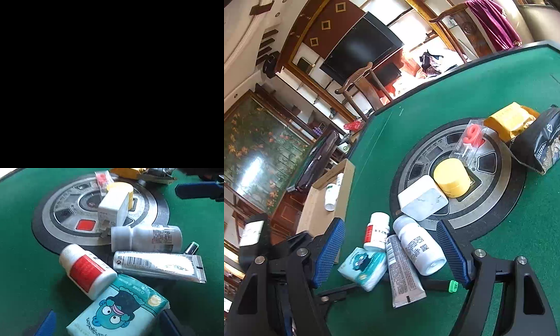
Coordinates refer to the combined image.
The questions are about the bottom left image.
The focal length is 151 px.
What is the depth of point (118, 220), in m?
0.17
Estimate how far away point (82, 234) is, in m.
0.19
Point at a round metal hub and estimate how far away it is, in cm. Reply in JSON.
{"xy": [64, 220], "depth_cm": 21.1}
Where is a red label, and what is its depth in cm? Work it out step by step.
Pixel: (88, 274)
Edge pixels: (76, 283), (94, 261)
Apparent size = √((94 − 76)² + (283 − 261)²) = 28 px
True size ≈ 2.5 cm
Depth = focal length × true size ÷ apparent size = 151 × 2.5 ÷ 28 = 13.5 cm
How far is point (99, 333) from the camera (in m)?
0.11
